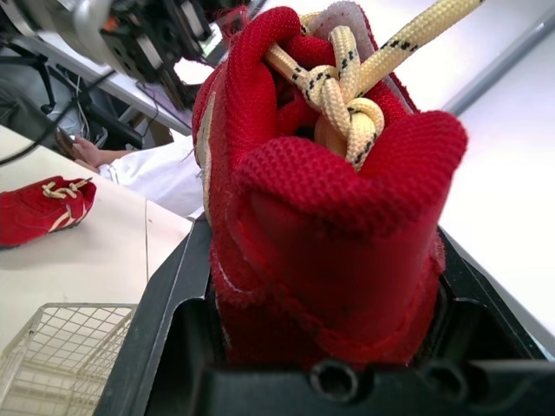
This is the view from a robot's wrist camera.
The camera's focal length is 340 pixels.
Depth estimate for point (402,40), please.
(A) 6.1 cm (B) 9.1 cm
(A)

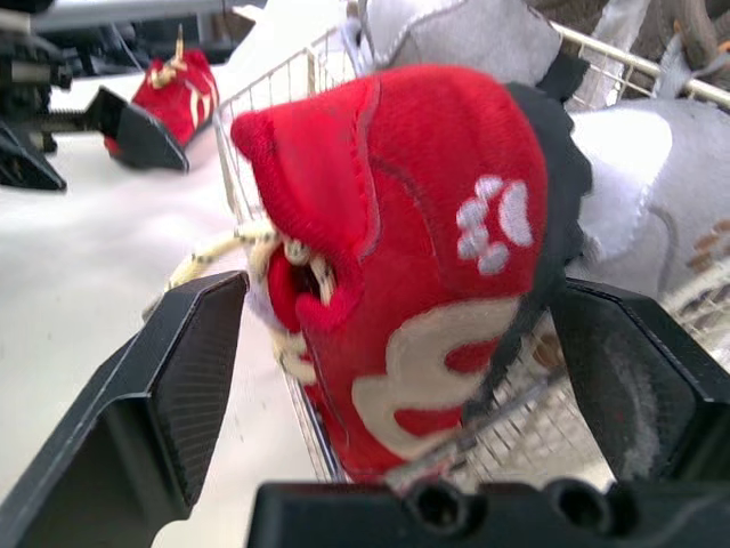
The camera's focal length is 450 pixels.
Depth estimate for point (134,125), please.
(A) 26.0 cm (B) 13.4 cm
(A)

